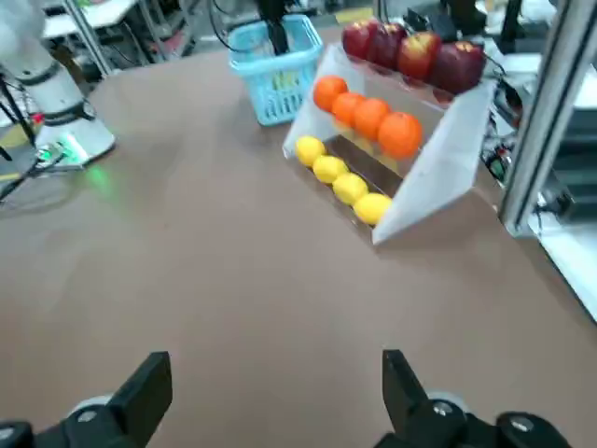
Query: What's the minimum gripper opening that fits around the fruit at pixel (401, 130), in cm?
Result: 7.2 centimetres.
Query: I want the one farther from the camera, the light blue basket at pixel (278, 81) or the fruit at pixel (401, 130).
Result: The light blue basket.
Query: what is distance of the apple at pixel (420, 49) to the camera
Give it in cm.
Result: 56.8 centimetres.
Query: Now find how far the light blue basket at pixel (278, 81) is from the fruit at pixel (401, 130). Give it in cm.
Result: 41.2 centimetres.
